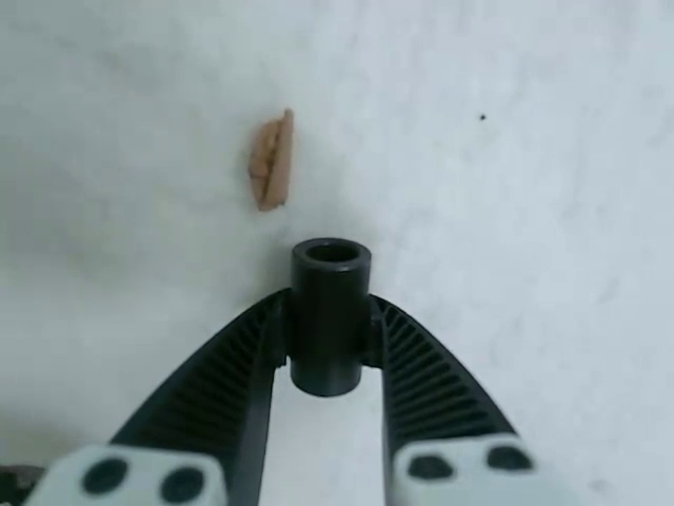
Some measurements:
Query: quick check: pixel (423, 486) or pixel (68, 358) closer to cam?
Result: pixel (423, 486)
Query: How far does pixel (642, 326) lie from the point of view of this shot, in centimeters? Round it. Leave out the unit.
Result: 13
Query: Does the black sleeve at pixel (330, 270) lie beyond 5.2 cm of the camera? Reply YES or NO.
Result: YES
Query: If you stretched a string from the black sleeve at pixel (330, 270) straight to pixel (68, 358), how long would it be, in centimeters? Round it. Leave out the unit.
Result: 8
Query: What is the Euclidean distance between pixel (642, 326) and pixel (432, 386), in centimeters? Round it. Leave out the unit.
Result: 8
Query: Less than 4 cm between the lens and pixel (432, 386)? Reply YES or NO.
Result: NO
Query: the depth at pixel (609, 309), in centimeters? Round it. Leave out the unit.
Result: 13
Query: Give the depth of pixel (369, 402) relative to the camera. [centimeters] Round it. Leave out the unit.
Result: 14
